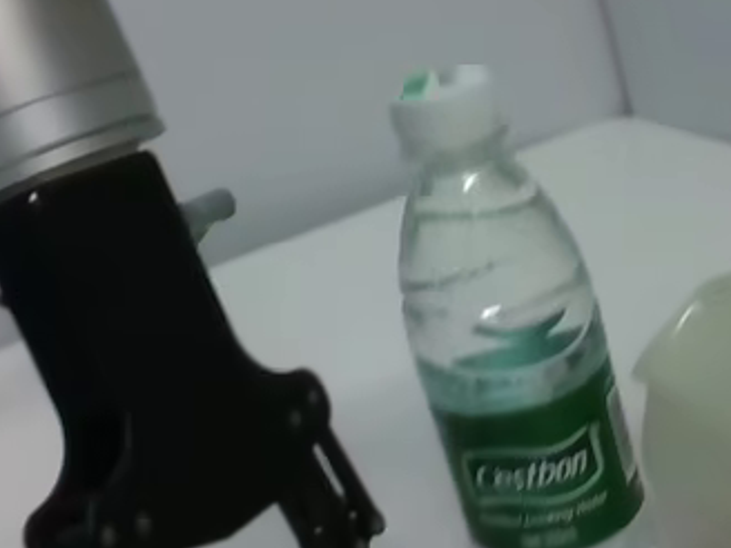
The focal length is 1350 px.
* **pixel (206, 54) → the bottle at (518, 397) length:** 19.2 inches
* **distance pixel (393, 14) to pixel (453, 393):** 19.4 inches
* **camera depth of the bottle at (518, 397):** 15.5 inches
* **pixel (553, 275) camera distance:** 15.4 inches
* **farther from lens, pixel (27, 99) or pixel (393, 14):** pixel (393, 14)
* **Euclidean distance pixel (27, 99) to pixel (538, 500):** 7.5 inches
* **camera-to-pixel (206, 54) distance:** 32.6 inches
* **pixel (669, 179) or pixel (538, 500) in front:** pixel (538, 500)
